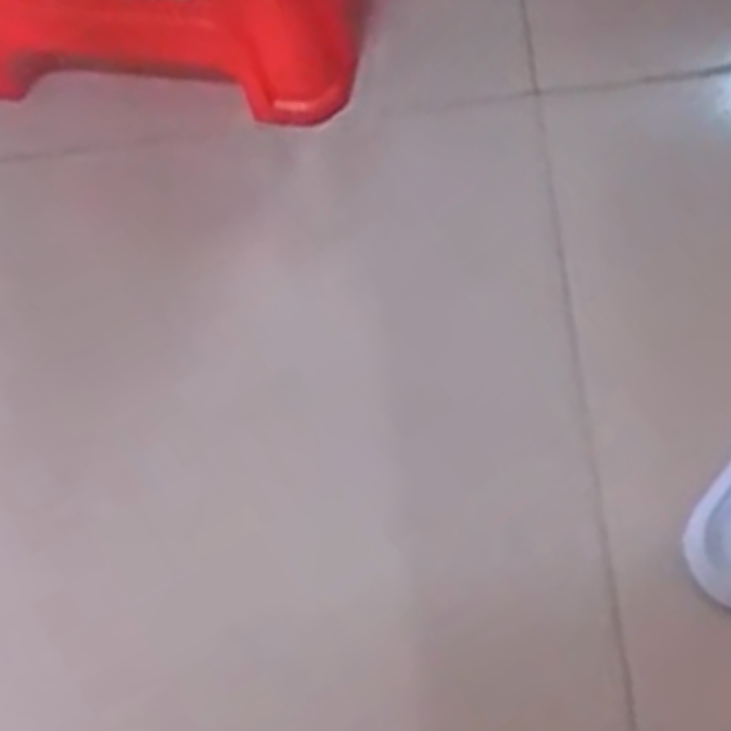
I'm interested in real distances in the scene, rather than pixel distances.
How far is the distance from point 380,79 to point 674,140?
231 millimetres

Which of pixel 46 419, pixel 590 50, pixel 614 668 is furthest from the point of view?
pixel 590 50

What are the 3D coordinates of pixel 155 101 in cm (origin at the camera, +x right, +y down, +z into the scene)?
(-15.3, -19.2, 111.3)

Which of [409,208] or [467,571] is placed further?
[409,208]

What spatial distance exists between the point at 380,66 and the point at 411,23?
0.213 feet

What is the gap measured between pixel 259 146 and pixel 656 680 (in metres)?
0.47

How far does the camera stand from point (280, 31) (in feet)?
3.67

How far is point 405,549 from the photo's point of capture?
3.176 ft

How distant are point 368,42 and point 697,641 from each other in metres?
0.53

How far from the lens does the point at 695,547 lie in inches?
36.00

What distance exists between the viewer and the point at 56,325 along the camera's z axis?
1074 mm

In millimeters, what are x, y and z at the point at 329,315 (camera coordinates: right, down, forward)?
(-25, -35, 1051)

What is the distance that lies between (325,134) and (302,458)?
0.26 meters

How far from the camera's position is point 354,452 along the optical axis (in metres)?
1.00

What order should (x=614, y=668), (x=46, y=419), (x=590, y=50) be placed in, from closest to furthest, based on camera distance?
1. (x=614, y=668)
2. (x=46, y=419)
3. (x=590, y=50)

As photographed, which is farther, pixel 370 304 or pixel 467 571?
pixel 370 304

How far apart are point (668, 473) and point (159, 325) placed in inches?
14.18

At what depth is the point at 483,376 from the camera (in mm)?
1026

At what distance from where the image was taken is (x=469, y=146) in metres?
1.11

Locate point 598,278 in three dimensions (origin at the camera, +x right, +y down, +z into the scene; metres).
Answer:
(0.165, -0.062, 1.065)

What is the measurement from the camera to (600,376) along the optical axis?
3.386 feet

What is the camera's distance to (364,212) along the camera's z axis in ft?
3.58
